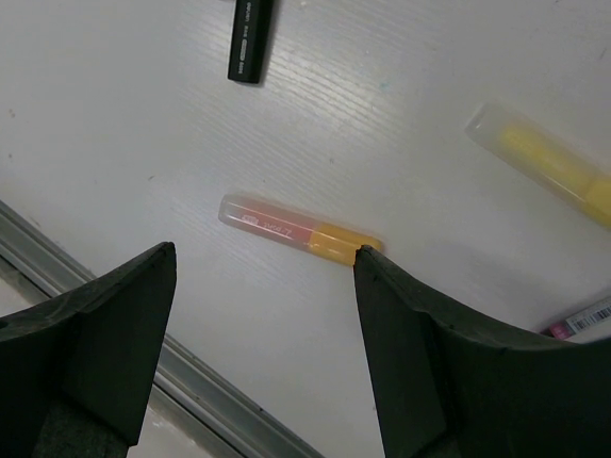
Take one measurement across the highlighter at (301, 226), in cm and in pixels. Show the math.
Real size ≈ 2.4 cm
Opposite edges: (294, 248), (305, 215)
Apparent size = √((305 − 294)² + (248 − 215)²) = 35 px
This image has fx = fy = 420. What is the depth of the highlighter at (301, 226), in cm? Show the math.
Depth = focal length × real size ÷ apparent size = 420 × 2.4 ÷ 35 = 28.8 cm
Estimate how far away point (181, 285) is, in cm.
34.2
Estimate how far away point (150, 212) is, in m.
0.345
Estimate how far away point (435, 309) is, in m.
0.087
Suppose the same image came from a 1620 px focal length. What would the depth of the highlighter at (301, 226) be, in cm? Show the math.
Depth = focal length × real size ÷ apparent size = 1620 × 2.4 ÷ 35 = 111.1 cm
